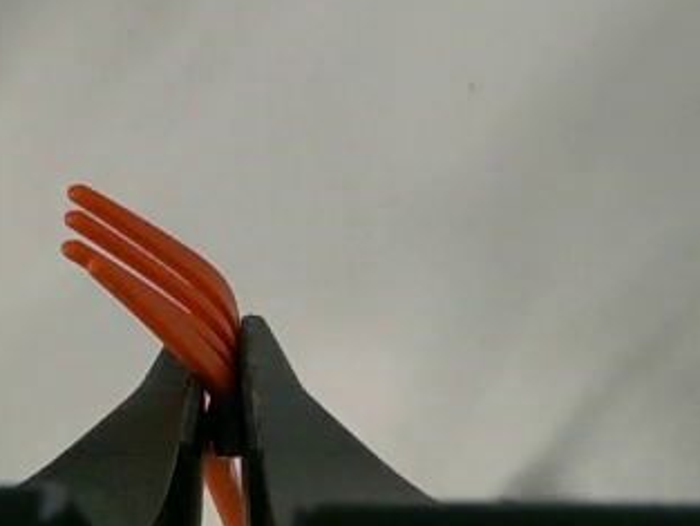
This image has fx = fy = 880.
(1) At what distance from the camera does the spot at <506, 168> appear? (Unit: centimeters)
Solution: 29.0
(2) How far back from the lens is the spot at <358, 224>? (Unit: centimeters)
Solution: 31.6
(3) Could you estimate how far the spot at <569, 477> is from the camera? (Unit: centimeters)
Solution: 26.8
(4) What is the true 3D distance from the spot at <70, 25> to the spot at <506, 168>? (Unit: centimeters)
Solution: 24.5
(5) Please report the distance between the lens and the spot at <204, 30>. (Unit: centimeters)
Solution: 36.9
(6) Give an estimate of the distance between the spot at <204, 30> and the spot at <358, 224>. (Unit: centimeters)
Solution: 12.0
